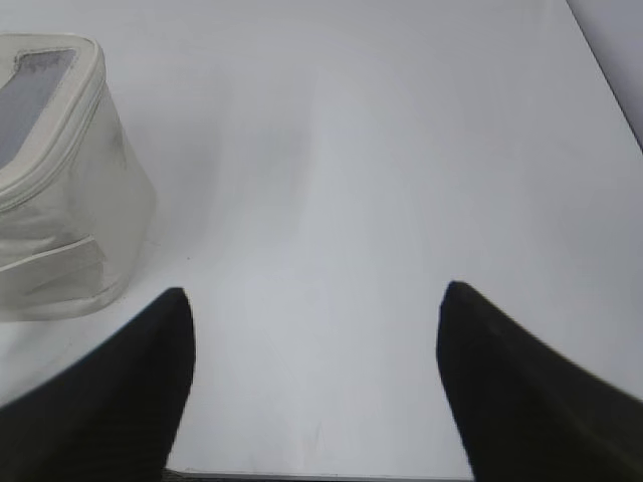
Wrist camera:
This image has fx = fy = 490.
[request] Before grasping the bag at pixel column 60, row 192, does the gripper need to go left?
[A] Yes
[B] No
[reply] A
[request] how far till the fingertips are even with the bag at pixel column 60, row 192
[A] 10 cm
[B] 16 cm
[reply] B
